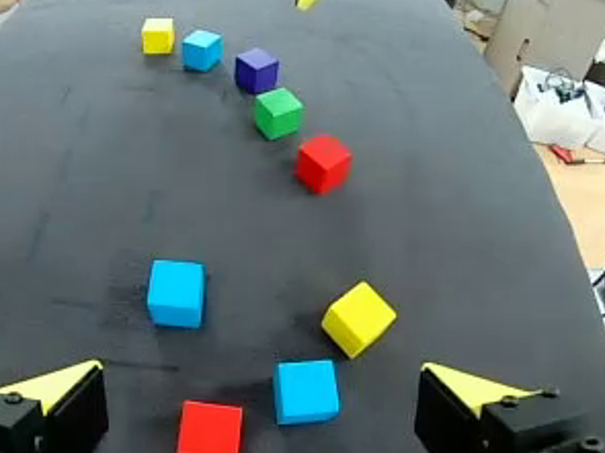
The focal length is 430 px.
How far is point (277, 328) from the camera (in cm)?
26.9
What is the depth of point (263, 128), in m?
0.375
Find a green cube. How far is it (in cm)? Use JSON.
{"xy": [277, 111], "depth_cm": 35.6}
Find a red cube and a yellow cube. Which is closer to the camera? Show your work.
Red cube: at (325, 160), depth ≈ 32.1 cm
Yellow cube: at (355, 320), depth ≈ 24.3 cm
Compare the depths: 24.3 < 32.1
Closer to the camera: yellow cube
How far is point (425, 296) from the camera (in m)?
0.290
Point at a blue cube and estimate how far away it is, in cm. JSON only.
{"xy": [306, 382], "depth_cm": 21.9}
